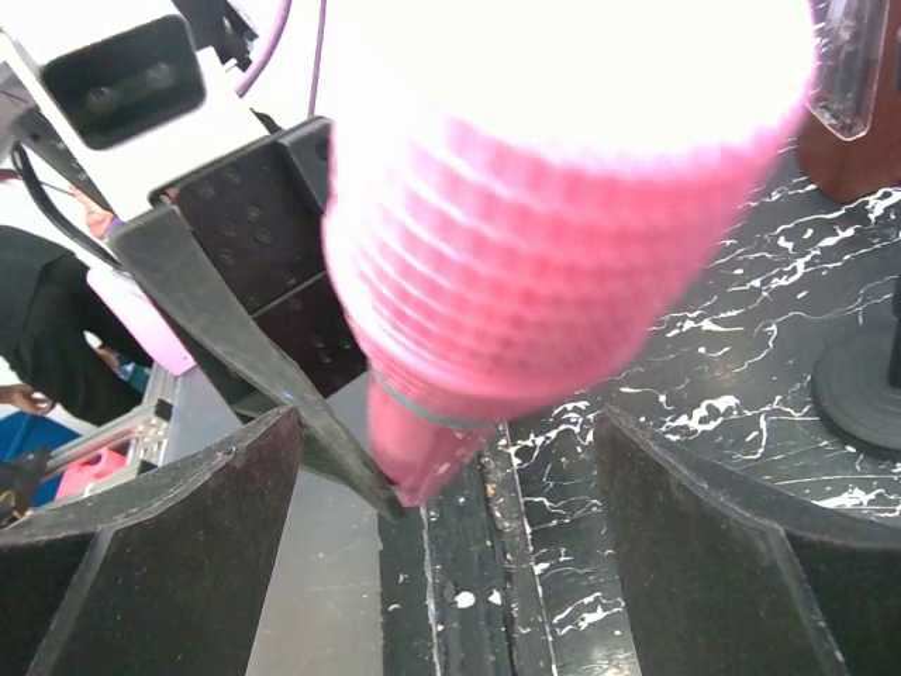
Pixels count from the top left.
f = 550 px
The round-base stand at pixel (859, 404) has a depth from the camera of 0.396 m.
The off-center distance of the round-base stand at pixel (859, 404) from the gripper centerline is 0.297 m right.
